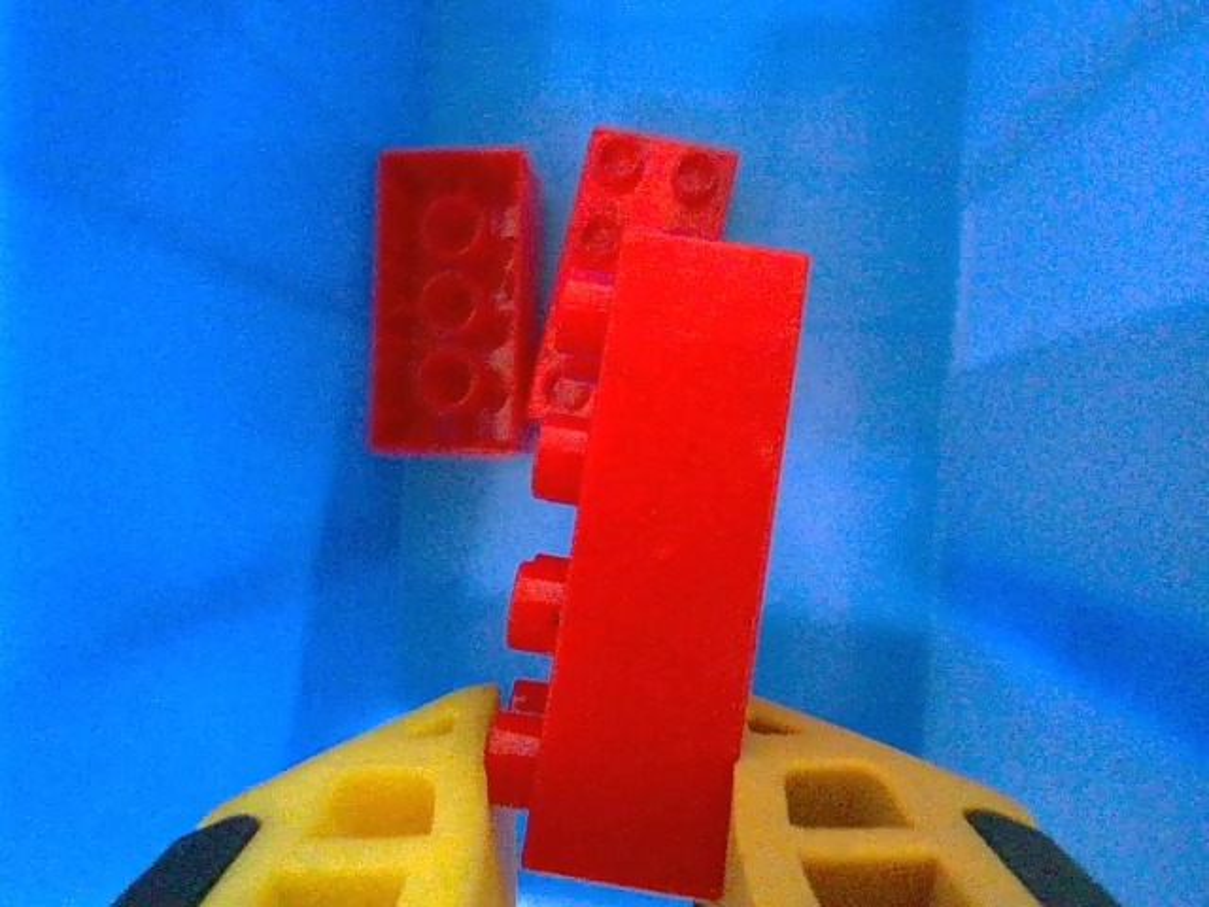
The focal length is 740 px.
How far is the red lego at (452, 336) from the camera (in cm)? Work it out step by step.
Actual span ≈ 6.3 cm
Edge pixels: (448, 453), (460, 151)
Span in the image = √((460 - 448)² + (453 - 151)²) = 302 px
Depth = focal length · actual span / span in the image = 740 · 6.3 / 302 = 15.4 cm
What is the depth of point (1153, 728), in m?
0.093
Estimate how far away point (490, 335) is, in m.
0.158
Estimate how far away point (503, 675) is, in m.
0.177
